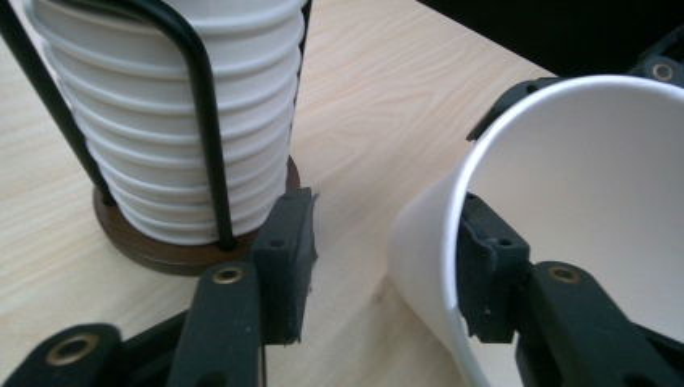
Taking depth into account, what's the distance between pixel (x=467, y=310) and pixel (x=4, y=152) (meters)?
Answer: 0.253 metres
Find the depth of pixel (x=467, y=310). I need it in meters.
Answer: 0.082 metres
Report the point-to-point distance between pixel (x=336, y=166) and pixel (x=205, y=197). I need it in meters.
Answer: 0.110 metres
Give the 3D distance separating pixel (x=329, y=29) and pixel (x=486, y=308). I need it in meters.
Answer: 0.361 metres
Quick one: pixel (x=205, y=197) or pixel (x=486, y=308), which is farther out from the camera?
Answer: Pixel (x=205, y=197)
